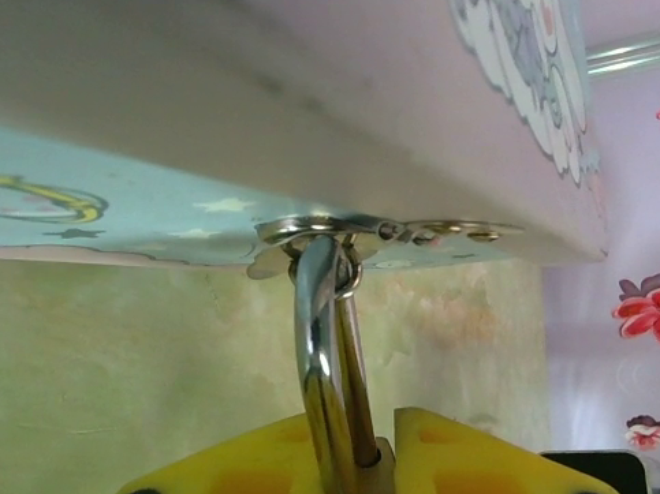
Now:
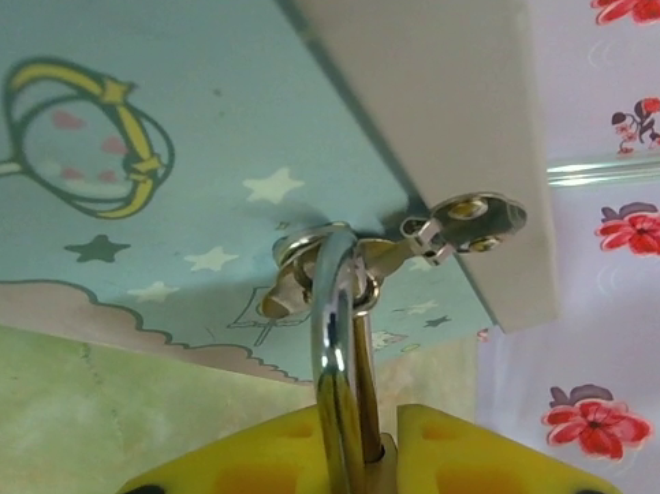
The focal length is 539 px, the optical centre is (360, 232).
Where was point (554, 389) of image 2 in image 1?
[623, 282]
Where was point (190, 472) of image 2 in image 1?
on the gripper
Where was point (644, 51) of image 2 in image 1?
out of view
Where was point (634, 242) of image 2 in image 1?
out of view
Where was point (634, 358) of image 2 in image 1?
out of view
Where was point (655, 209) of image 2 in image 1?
out of view
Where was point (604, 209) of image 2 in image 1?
out of view
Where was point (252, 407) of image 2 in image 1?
hidden
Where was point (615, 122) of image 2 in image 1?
out of view
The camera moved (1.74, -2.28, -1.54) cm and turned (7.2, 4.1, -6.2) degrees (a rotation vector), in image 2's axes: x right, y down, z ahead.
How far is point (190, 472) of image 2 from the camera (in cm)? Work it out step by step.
In image 1: it moves with the camera, so can't triangulate
Estimated depth ≈ 6.8 cm
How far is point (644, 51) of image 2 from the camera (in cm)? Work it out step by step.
In image 1: out of view, so can't triangulate
Estimated depth ≈ 61.9 cm
